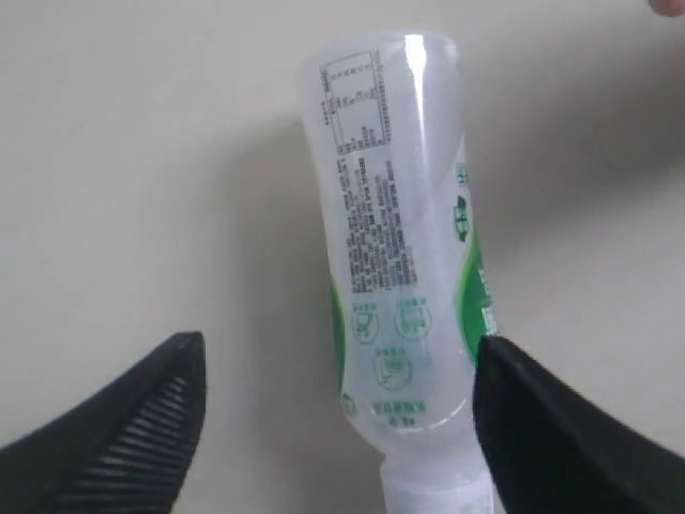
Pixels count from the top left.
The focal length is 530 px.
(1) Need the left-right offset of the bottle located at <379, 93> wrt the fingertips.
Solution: Right 1.1 cm
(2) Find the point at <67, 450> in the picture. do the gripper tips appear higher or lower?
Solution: Higher
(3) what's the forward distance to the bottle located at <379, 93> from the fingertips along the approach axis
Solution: Around 8.1 cm
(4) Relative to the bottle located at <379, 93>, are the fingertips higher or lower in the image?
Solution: Lower
